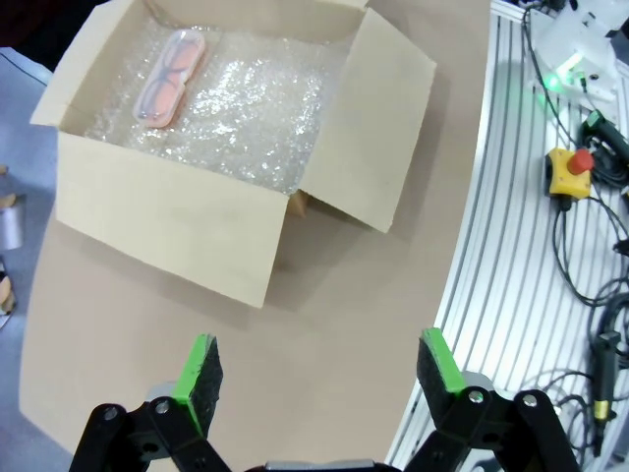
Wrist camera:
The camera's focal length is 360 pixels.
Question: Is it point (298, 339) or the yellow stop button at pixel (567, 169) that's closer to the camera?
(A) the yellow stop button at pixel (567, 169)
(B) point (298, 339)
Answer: (B) point (298, 339)

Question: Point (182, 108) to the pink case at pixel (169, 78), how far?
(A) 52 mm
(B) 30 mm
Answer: (A) 52 mm

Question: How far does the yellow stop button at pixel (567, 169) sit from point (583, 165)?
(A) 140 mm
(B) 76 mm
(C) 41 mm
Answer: (C) 41 mm

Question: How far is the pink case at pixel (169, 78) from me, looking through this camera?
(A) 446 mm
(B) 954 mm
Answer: (A) 446 mm

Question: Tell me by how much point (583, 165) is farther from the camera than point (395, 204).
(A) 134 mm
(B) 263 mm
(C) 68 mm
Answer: (C) 68 mm

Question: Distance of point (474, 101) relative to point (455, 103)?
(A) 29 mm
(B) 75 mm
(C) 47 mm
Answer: (A) 29 mm

